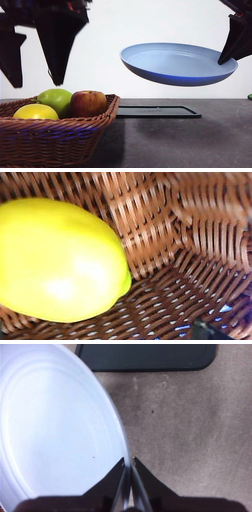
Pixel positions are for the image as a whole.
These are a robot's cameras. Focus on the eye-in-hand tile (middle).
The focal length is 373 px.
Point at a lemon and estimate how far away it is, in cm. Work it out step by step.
Pixel: (47, 259)
Edge pixels: (34, 317), (66, 202)
Size in the image = √((66 − 34)² + (317 − 202)²) = 119 px
Physical size ≈ 5.7 cm
Distance = focal length × physical size / size in the image = 373 × 5.7 / 119 = 17.9 cm
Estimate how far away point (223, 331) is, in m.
0.181
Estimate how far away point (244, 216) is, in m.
0.180
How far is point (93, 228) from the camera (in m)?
0.173
